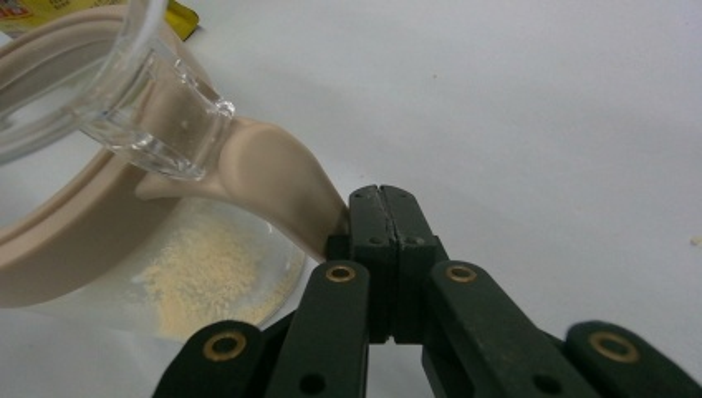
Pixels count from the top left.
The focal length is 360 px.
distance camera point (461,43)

7.4 in or so.

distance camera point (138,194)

2.8 in or so.

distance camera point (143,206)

2.9 in or so.

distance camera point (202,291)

6.2 in or so.

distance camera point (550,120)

6.1 in or so.

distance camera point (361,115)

7.2 in or so.

